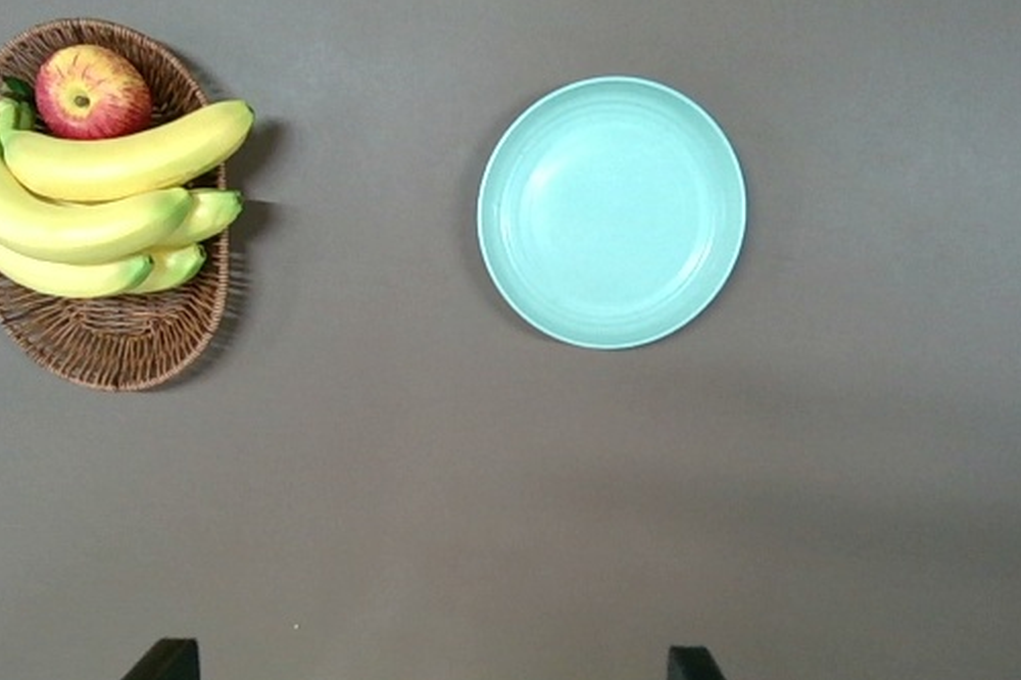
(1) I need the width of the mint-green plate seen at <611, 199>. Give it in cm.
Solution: 19.7 centimetres
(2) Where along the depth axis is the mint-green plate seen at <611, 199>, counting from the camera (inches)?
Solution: 23.9 inches
